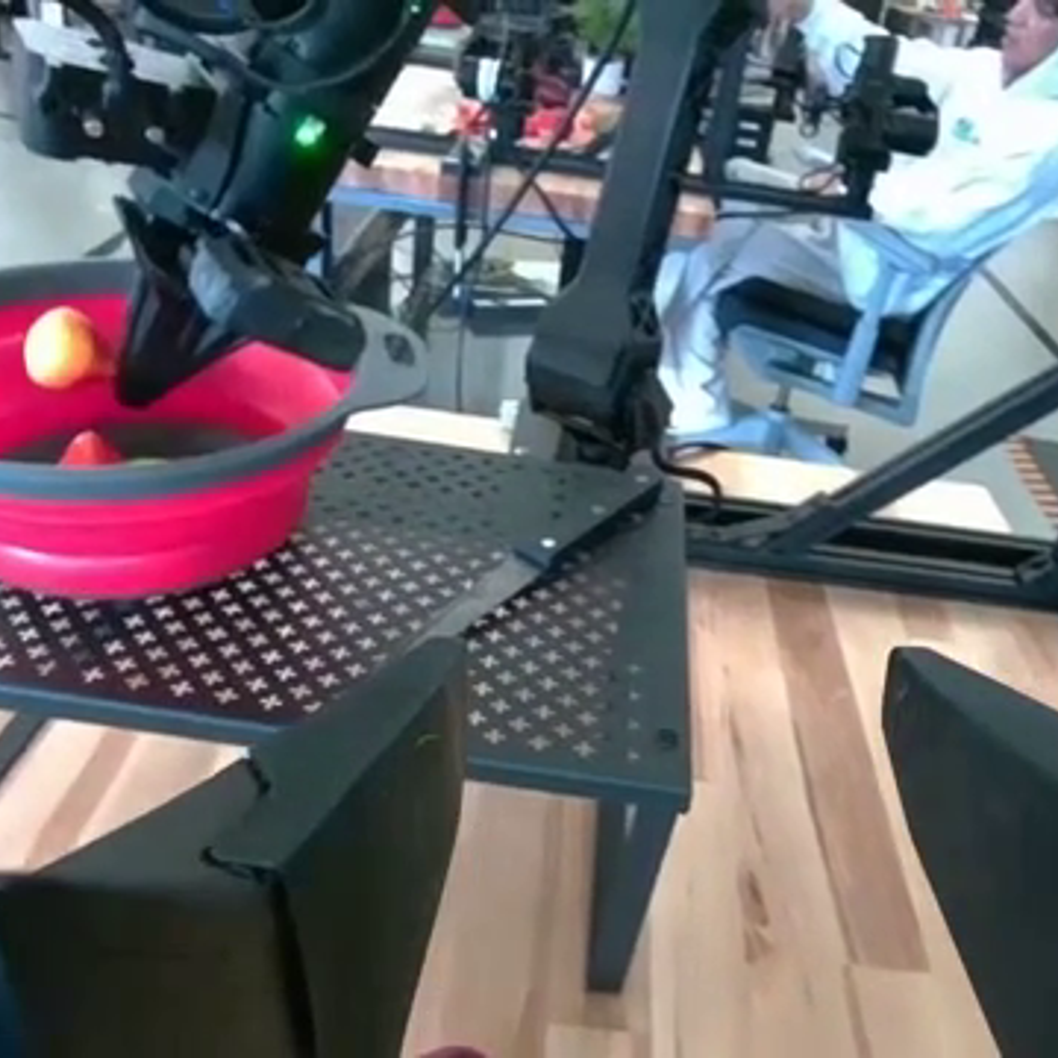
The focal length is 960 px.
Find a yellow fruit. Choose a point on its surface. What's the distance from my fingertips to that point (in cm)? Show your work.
Where the fingertips would meet: pixel (684, 703), depth: about 11.0 cm
Yellow fruit: pixel (66, 357), depth: about 40.8 cm
Ahead = object depth - fingertip depth = 40.8 - 11.0 = 29.8 cm
Right of the fingertips: about -23.9 cm
Down from the fingertips: about -9.7 cm
Straight-line distance = sqrt(ahead^2 + right^2 + down^2) = sqrt(29.8^2 + (-23.9)^2 + (-9.7)^2) = 39.4 cm
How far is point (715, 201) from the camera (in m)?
1.719
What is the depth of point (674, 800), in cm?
33.3
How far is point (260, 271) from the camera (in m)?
0.319
